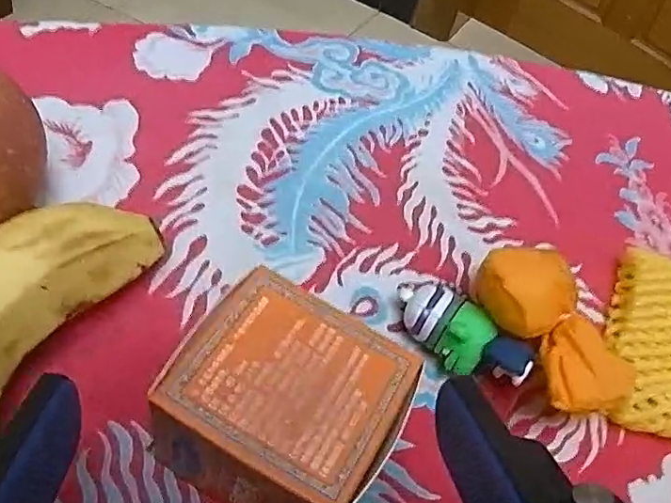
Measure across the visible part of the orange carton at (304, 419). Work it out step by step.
Physical size ≈ 5.0 cm
Endpoints: (180, 346), (380, 465)
Apparent size = √((380 - 180)² + (465 - 346)²) = 233 px
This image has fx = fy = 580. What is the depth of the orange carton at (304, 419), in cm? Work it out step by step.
Distance = focal length × physical size / apparent size = 580 × 5.0 / 233 = 12.4 cm
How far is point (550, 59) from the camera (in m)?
1.422
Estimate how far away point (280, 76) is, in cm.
26.3
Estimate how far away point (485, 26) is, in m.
1.474
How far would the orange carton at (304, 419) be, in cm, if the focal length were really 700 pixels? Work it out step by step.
Distance = focal length × physical size / apparent size = 700 × 5.0 / 233 = 15.0 cm
